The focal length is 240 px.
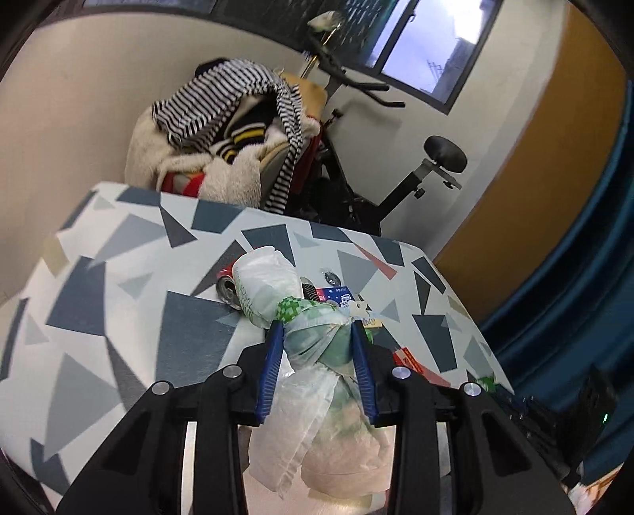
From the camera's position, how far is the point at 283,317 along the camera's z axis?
0.413ft

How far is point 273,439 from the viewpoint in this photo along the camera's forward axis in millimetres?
99

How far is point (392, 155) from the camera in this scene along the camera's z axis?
3.852ft

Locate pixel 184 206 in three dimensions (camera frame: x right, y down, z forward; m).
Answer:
(-0.277, -0.121, 0.452)

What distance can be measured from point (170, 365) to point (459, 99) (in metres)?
1.459

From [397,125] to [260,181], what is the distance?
913 millimetres

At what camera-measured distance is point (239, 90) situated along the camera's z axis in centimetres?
57.9

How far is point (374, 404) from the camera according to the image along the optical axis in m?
0.070

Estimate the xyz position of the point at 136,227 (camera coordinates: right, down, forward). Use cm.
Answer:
(-32.8, -6.7, 35.7)

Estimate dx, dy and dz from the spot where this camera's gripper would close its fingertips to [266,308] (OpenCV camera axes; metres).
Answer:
(-0.029, -0.009, 0.009)

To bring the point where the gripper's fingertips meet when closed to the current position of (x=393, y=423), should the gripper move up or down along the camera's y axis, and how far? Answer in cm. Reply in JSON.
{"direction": "down", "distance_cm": 1.8}

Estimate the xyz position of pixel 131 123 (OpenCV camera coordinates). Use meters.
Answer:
(-0.700, -0.533, 0.610)

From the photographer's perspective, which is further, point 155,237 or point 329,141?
point 329,141

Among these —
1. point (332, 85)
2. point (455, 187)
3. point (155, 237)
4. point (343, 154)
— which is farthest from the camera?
point (343, 154)

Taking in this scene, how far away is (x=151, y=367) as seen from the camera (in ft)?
0.725

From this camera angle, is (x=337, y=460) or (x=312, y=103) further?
(x=312, y=103)

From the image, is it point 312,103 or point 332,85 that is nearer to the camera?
point 312,103

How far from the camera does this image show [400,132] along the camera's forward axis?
3.619 feet

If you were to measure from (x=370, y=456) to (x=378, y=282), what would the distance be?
17.21 inches

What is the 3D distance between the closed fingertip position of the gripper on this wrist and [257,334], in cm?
21.5

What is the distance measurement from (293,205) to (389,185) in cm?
56.9

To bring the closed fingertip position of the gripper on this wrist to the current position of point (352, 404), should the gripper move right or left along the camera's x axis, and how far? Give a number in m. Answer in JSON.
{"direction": "right", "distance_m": 0.018}

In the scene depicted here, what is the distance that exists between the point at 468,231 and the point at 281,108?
0.689 m

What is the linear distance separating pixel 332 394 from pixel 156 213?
0.469 m

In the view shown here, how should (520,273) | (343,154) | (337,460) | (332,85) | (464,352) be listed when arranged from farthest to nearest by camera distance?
(343,154)
(332,85)
(520,273)
(464,352)
(337,460)

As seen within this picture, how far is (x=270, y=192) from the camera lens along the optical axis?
0.703 metres

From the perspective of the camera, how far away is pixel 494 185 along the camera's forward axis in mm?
542
